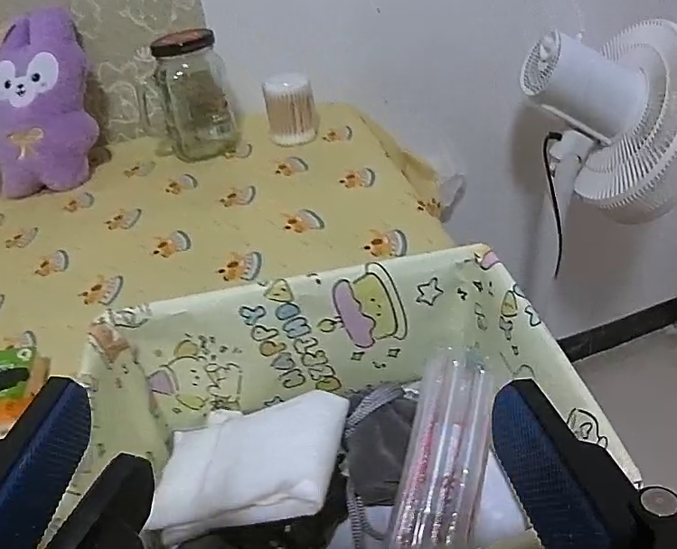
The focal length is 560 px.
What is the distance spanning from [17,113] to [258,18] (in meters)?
0.322

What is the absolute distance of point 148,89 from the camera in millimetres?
666

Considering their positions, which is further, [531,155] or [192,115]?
[531,155]

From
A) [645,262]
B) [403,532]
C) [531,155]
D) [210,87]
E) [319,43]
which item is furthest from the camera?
[645,262]

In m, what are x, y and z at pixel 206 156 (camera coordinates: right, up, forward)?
(-0.150, 0.134, 0.616)

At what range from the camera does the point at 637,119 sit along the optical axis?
62.4cm

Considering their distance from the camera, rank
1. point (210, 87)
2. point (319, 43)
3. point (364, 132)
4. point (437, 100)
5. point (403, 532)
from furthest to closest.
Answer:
point (437, 100) → point (319, 43) → point (364, 132) → point (210, 87) → point (403, 532)

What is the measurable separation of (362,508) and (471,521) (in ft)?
0.161

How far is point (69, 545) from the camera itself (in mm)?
80

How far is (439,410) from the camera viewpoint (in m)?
0.232

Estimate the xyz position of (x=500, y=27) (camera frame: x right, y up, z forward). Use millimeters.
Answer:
(241, 352, 728)

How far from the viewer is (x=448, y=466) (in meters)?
0.219

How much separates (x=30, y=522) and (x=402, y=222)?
0.419 metres

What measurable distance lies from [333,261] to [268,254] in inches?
2.14

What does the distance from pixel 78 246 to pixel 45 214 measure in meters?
0.104

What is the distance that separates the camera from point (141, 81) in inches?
25.89

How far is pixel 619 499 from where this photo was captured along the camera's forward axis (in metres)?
0.076

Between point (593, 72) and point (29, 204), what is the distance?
696 mm

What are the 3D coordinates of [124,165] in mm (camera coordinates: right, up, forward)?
(-257, 130, 629)

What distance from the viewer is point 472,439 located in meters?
0.226

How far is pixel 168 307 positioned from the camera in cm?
25.1

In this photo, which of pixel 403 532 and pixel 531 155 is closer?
pixel 403 532

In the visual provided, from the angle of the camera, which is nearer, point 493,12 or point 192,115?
point 192,115
